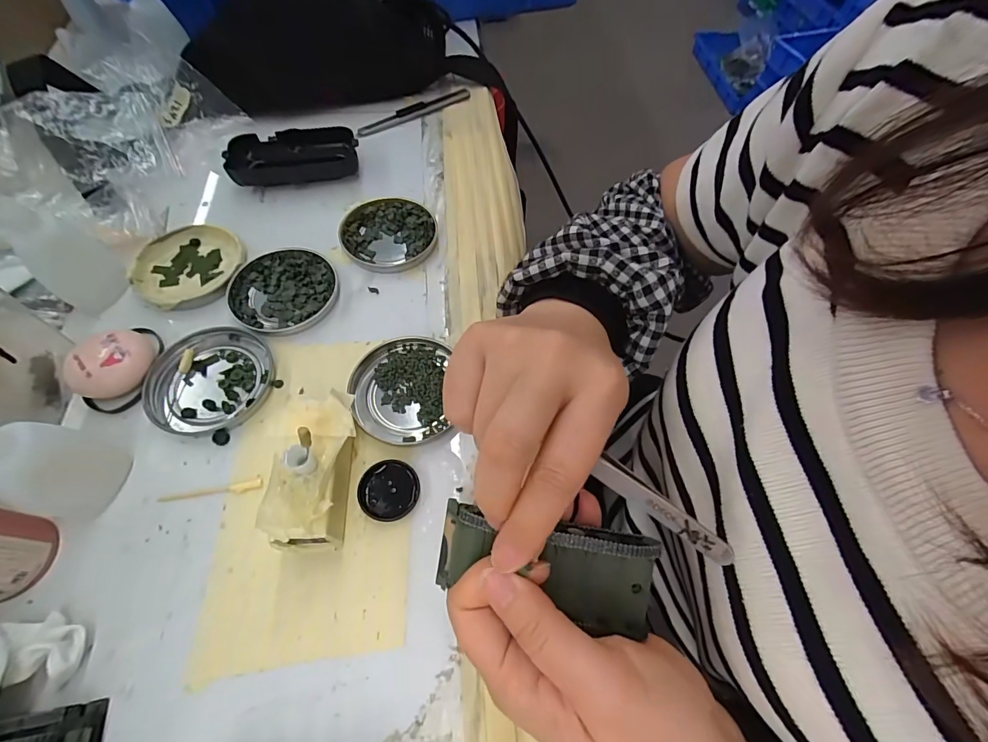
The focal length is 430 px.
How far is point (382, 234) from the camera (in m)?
0.359
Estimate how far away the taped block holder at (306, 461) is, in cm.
25.0
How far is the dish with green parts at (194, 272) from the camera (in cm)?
34.0
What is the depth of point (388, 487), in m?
0.260
